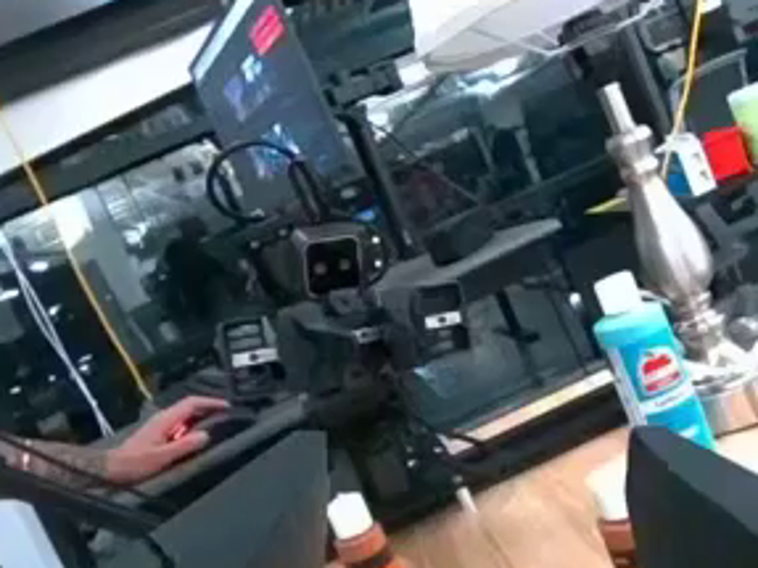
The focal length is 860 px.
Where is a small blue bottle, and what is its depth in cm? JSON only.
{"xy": [637, 339], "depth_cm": 58.8}
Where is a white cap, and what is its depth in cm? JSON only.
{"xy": [619, 289], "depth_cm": 61.5}
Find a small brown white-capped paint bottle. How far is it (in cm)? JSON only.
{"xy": [360, 540], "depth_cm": 57.3}
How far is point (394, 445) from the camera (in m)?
0.770
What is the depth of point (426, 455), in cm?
79.3
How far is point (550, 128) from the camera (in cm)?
341.9
